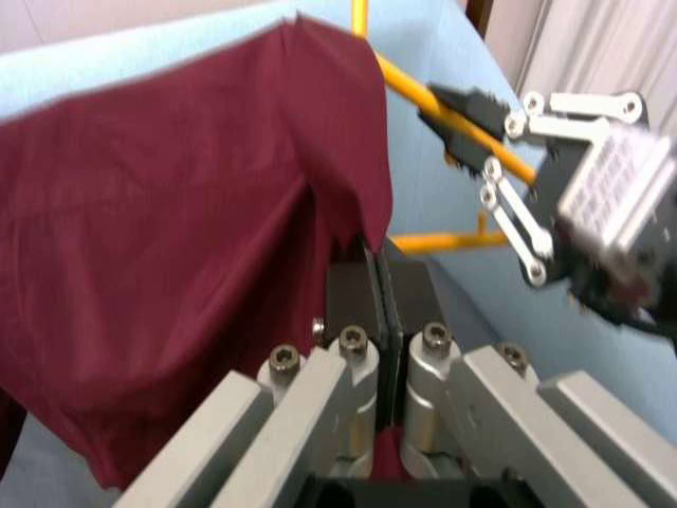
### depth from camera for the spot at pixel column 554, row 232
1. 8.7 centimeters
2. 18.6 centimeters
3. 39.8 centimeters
2. 18.6 centimeters

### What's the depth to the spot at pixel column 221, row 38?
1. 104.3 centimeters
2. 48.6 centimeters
2. 48.6 centimeters

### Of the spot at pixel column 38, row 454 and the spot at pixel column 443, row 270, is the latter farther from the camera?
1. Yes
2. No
1. Yes

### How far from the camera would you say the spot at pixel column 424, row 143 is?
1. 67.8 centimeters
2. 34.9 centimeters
1. 67.8 centimeters

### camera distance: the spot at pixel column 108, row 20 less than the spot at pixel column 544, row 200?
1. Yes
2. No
2. No

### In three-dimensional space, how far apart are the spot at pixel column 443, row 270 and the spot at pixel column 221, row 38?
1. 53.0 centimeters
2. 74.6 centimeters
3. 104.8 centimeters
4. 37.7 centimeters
1. 53.0 centimeters

